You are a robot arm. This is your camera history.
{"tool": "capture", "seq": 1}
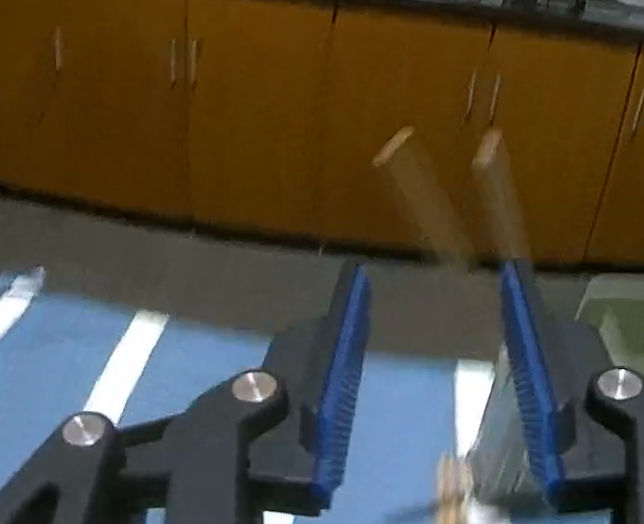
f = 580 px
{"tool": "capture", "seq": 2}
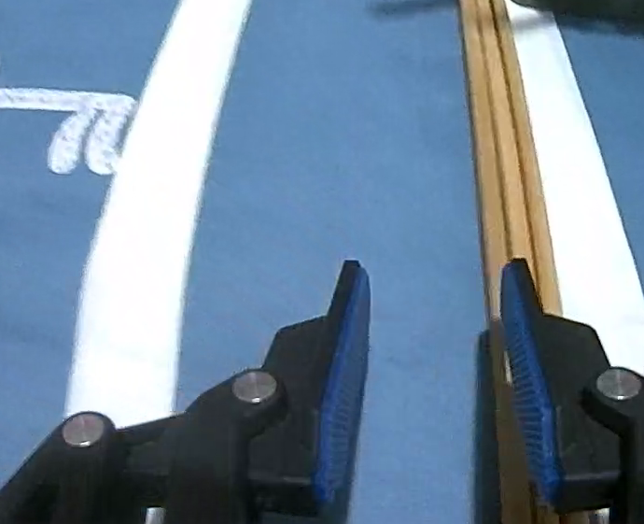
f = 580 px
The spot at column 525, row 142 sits 0.18 m from the camera.
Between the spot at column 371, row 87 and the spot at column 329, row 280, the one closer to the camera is the spot at column 329, row 280.
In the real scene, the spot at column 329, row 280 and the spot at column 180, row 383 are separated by 0.05 m, point to point.
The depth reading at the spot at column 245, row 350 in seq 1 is 0.46 m.
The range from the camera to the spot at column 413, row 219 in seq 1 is 1.56 m.
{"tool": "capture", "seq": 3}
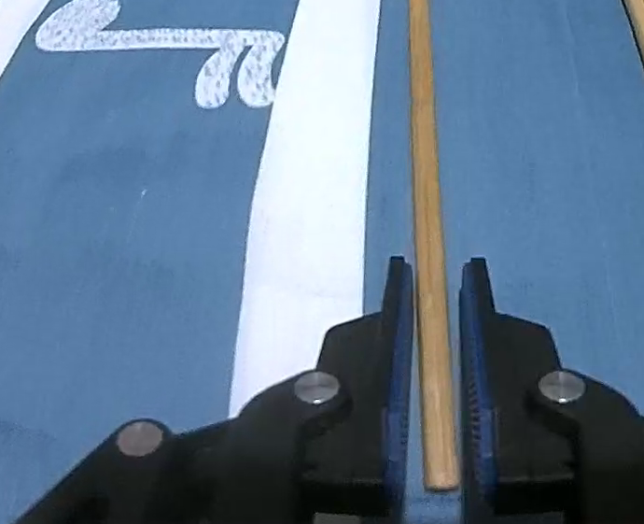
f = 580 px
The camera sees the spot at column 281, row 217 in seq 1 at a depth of 1.62 m.
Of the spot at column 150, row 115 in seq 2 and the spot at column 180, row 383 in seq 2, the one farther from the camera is the spot at column 150, row 115 in seq 2.
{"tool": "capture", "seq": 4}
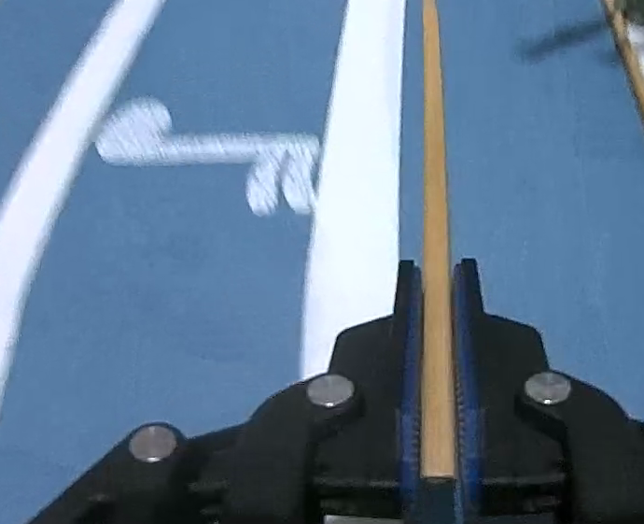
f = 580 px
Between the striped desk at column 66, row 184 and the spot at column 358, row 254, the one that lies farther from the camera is the striped desk at column 66, row 184.
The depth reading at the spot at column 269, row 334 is 0.18 m.
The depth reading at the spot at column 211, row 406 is 0.17 m.
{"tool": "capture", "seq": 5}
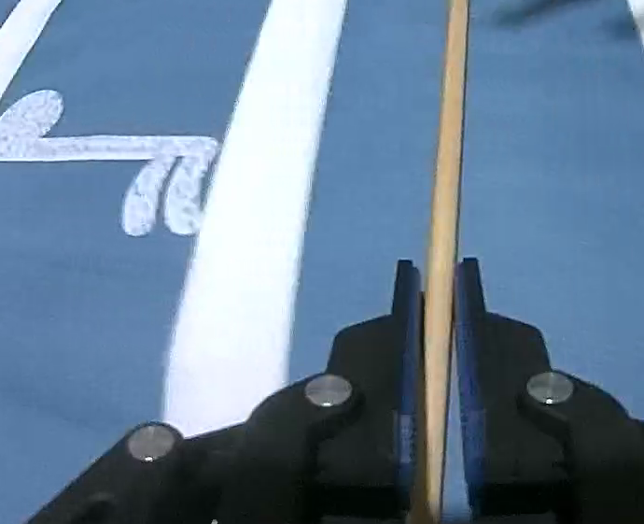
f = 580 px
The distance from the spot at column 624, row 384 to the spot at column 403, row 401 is 0.06 m.
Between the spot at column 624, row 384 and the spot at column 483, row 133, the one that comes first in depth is the spot at column 624, row 384.
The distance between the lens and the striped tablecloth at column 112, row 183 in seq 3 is 0.15 m.
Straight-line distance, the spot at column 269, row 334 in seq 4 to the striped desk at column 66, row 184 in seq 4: 0.11 m.
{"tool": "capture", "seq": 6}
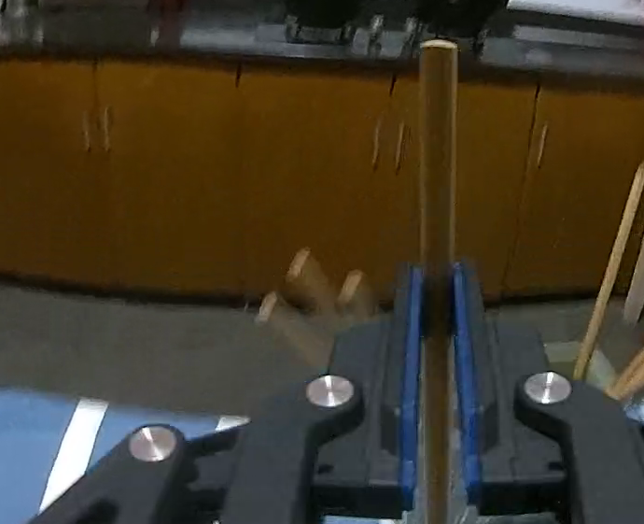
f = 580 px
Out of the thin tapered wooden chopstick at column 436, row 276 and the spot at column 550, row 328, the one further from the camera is the spot at column 550, row 328.
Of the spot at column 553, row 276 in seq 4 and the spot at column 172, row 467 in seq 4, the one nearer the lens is the spot at column 172, row 467 in seq 4.
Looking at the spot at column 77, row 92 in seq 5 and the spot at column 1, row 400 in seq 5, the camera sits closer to the spot at column 1, row 400 in seq 5.
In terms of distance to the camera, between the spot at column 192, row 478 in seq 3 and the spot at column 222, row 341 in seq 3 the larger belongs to the spot at column 222, row 341 in seq 3.
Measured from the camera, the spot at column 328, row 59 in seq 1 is 1.33 m away.
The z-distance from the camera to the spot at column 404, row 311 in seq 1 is 1.47 m.
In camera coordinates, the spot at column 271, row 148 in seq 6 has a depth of 1.44 m.
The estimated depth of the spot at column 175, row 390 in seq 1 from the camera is 0.42 m.
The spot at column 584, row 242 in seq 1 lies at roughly 1.52 m from the camera.
